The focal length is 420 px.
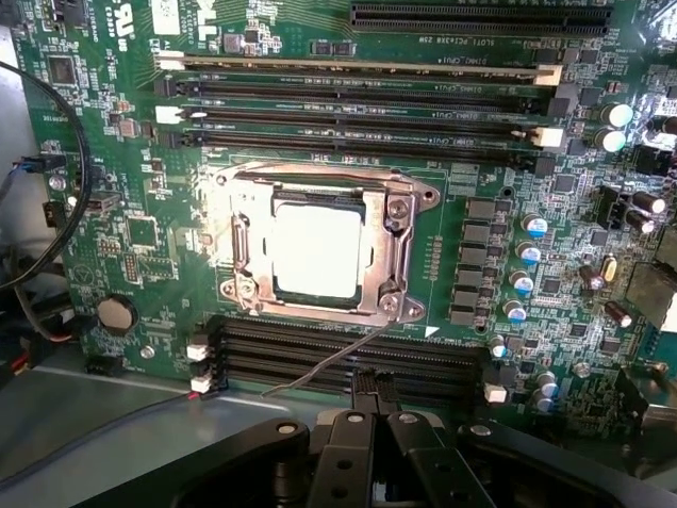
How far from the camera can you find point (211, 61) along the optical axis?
149mm

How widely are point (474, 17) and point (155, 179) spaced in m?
0.15

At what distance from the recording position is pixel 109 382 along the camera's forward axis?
240 millimetres

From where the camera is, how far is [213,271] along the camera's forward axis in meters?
0.21

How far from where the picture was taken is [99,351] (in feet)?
0.81

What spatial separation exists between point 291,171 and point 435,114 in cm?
6.6

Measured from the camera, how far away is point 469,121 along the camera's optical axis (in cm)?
16.7

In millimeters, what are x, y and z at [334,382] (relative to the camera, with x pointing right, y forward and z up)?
(-2, 222, -68)

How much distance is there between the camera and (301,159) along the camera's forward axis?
0.602 ft

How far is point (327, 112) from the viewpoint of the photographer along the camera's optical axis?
0.572 feet

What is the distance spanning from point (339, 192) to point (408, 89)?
0.05 meters

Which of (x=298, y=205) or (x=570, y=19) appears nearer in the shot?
(x=570, y=19)

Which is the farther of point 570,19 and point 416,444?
point 570,19

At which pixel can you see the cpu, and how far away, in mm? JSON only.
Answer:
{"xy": [315, 249], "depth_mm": 192}

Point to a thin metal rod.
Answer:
(345, 351)

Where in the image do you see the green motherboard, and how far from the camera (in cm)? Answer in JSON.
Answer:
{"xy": [138, 229], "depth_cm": 21.2}

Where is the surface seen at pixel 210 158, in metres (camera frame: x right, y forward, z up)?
(-0.059, 0.192, 0.044)

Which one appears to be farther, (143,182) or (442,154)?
(143,182)

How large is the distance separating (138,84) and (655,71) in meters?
0.21

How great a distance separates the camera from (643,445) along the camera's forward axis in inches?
7.44
